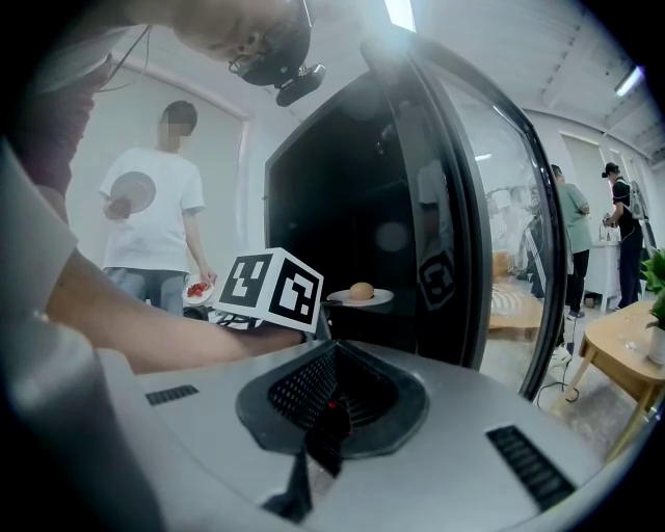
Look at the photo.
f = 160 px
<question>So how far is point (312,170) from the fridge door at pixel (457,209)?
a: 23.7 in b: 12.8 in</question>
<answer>b</answer>
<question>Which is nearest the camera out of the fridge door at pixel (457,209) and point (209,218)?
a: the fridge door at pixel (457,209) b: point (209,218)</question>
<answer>a</answer>
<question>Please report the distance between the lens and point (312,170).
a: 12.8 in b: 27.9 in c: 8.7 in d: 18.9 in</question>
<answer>a</answer>
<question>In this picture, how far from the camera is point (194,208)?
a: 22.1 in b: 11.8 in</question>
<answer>a</answer>
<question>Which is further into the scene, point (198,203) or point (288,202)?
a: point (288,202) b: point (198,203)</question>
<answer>b</answer>
